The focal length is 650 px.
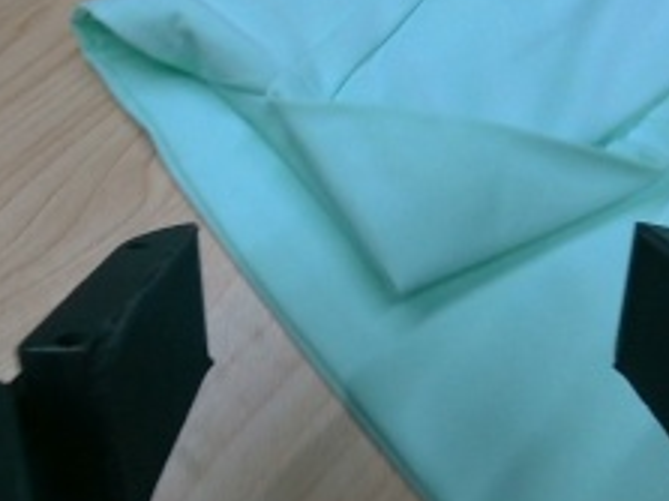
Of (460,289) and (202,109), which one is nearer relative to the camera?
(460,289)

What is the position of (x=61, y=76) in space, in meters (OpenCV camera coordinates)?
(-0.075, -0.048, 0.184)

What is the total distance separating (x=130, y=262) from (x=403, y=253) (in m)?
0.070

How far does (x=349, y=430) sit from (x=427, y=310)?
3.0 cm

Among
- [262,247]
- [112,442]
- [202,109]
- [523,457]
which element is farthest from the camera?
[202,109]

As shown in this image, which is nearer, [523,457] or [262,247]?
[523,457]

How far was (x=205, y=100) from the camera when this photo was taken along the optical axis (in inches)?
6.87

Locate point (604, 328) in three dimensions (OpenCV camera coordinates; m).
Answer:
(0.057, 0.017, 0.135)

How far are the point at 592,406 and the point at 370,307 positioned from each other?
50mm

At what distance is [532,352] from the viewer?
0.438 feet

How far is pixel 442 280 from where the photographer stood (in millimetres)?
143

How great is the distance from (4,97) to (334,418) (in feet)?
0.420

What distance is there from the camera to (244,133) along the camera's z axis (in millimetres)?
168

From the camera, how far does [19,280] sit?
15.2 cm

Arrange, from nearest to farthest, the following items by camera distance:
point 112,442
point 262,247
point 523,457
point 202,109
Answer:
point 112,442
point 523,457
point 262,247
point 202,109

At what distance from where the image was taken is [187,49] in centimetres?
18.0

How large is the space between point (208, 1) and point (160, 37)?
0.019 m

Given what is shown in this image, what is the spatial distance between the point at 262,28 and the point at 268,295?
0.085m

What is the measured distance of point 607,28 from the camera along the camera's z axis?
0.178m

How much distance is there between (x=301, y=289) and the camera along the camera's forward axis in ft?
0.475

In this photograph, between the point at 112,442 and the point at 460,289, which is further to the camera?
the point at 460,289

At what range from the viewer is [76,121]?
0.574 feet

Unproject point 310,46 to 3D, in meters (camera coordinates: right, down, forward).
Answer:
(-0.006, -0.056, 0.182)
